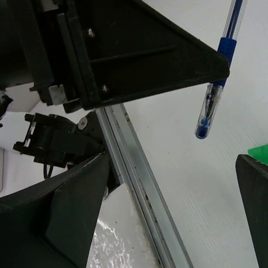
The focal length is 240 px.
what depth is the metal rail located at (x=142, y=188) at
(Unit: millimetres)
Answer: 419
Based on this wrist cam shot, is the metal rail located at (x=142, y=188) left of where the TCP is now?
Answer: Yes.
